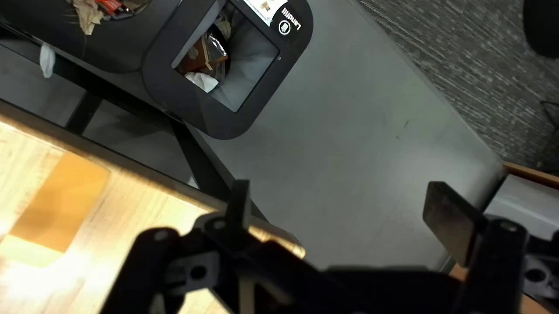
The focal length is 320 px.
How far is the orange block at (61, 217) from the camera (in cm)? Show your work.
Real size ≈ 3.7 cm
Opposite edges: (34, 198), (78, 229)
Size in the image = √((78 − 34)² + (229 − 198)²) = 54 px
Depth = focal length × real size / size in the image = 320 × 3.7 / 54 = 21.9 cm
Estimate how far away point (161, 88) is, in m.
0.688
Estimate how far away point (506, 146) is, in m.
2.021
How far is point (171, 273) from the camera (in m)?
0.098
